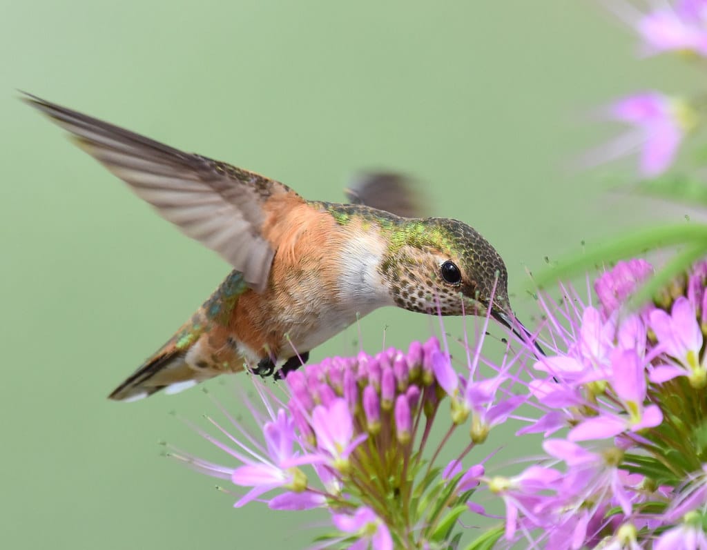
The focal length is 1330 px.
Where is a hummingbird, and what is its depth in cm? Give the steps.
Position in the image: (288, 260)
Opposite edges: (26, 101), (538, 348)
Apparent span = √((538 − 26)² + (348 − 101)²) = 568 px
Actual span ≈ 11.0 cm
Distance from the camera = focal length × actual span ÷ apparent span = 1330 × 11.0 ÷ 568 = 25.8 cm
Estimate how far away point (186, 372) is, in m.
0.284
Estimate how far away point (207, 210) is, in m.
0.251
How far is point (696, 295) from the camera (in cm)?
17.4
